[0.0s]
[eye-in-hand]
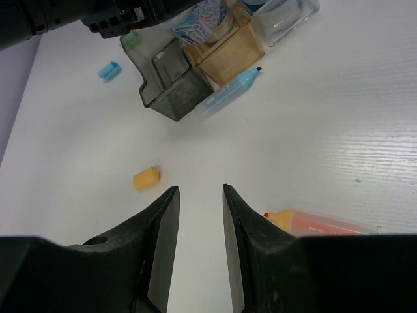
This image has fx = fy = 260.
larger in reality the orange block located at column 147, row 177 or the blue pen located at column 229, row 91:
The blue pen.
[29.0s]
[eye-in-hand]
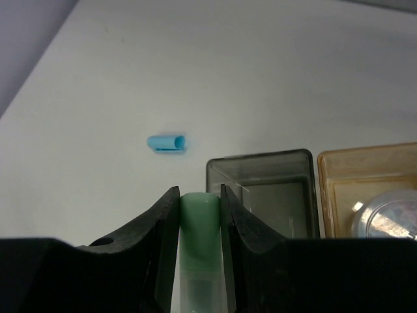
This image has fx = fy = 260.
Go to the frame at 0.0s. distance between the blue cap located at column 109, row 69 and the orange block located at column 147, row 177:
25 cm.
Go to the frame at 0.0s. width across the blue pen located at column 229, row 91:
2 cm.
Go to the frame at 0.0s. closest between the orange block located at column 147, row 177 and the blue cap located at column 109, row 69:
The orange block.
